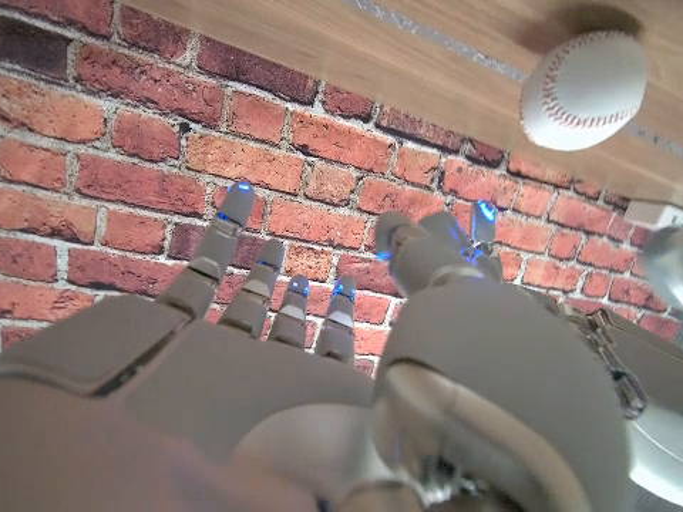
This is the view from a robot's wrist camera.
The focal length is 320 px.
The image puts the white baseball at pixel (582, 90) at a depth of two hundred twenty-two millimetres.
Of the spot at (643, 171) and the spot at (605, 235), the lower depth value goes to the spot at (643, 171).
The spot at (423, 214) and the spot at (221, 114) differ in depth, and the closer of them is the spot at (221, 114).
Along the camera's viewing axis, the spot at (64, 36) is four hundred eight millimetres out.
